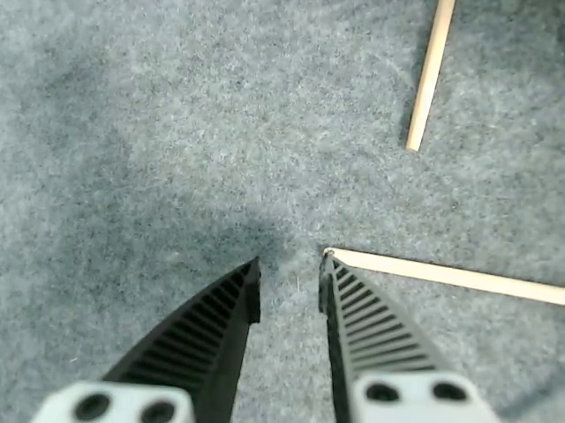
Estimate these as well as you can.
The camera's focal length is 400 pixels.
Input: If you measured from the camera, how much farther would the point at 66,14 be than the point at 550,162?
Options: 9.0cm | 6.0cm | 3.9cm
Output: 3.9cm
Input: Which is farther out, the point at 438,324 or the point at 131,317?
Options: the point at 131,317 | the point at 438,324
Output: the point at 131,317
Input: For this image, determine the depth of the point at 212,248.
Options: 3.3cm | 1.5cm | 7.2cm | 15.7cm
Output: 15.7cm
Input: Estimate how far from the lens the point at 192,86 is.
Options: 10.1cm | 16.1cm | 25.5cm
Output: 16.1cm
